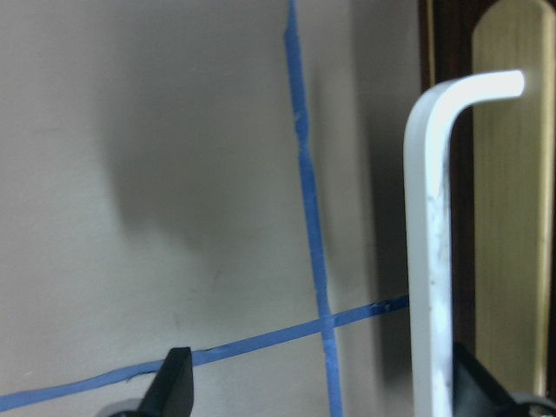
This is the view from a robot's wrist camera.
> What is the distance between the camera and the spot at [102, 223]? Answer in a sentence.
The spot at [102, 223] appears at a camera distance of 23.7 cm.
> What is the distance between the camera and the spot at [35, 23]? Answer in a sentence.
The spot at [35, 23] appears at a camera distance of 21.1 cm.
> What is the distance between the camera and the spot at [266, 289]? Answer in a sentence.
The spot at [266, 289] appears at a camera distance of 27.2 cm.
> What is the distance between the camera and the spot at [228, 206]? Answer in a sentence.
The spot at [228, 206] appears at a camera distance of 25.6 cm.
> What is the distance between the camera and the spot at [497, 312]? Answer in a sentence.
The spot at [497, 312] appears at a camera distance of 18.5 cm.
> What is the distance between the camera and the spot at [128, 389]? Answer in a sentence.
The spot at [128, 389] appears at a camera distance of 25.8 cm.
